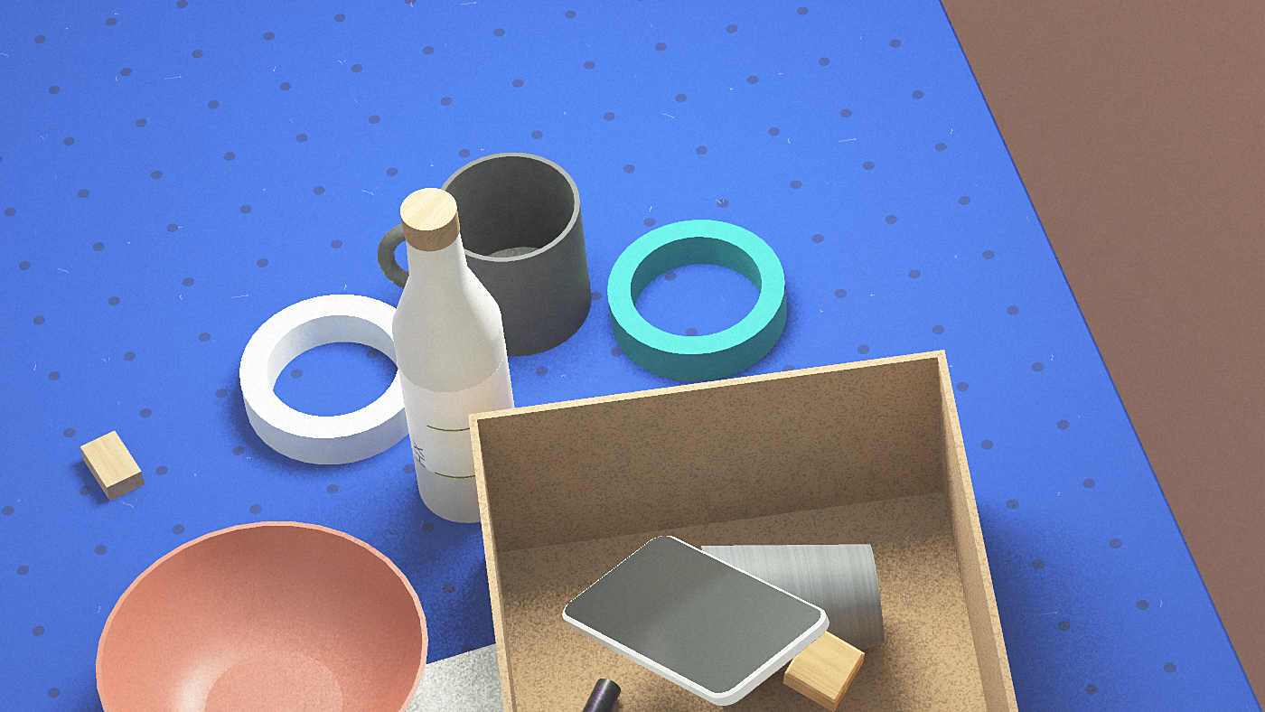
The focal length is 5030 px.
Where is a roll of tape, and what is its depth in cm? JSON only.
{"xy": [706, 349], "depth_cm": 285.9}
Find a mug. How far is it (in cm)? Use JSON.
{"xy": [518, 247], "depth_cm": 294.6}
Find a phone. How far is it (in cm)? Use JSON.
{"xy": [696, 620], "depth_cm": 263.3}
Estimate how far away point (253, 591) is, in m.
2.774
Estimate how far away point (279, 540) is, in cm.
276.6
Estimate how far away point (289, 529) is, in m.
2.762
